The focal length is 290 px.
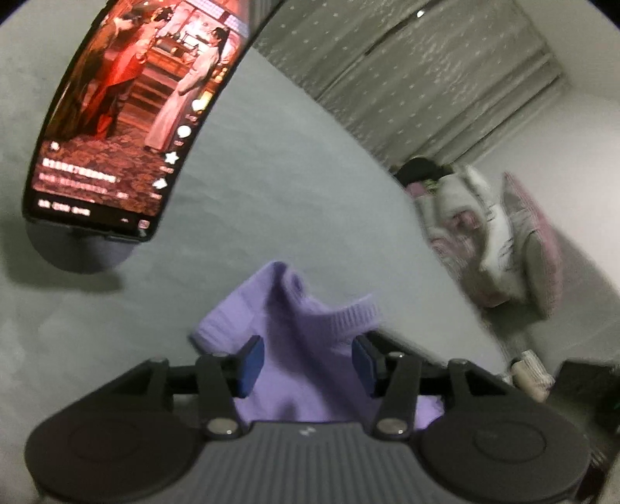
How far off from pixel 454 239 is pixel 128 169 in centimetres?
113.0

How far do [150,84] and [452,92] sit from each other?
2.549m

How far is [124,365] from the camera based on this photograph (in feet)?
0.385

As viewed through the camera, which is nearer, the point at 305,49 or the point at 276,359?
the point at 276,359

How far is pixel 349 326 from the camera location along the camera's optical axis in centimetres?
17.2

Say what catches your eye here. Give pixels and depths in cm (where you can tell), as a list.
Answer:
- phone [128,116]: 9.3 cm
- grey bed sheet [271,202]: 31.9 cm
- lilac knitted garment [305,333]

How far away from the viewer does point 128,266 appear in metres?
0.149

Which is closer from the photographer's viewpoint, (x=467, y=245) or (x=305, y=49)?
(x=467, y=245)

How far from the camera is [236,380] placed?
0.089m

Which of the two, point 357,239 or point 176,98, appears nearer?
point 176,98

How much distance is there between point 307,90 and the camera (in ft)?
6.455

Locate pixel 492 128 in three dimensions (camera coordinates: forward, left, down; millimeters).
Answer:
(1921, -1626, -1268)

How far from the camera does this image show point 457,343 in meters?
0.558

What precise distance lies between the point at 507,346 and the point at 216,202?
3.820 feet

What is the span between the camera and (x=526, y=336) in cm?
88.6

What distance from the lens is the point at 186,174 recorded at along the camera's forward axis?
238 millimetres

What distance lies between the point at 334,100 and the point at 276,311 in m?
2.283

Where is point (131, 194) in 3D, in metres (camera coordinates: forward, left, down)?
(0.113, 0.081, -0.037)
